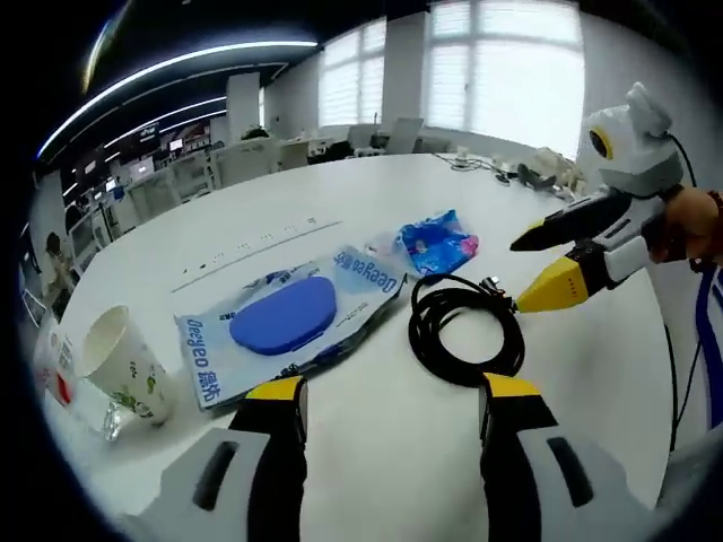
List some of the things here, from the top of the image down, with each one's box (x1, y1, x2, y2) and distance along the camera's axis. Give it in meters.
1. blue plastic snack bag: [399, 210, 479, 277]; 0.314 m
2. wet wipes package: [175, 246, 404, 410]; 0.148 m
3. coiled black cable: [408, 273, 525, 387]; 0.209 m

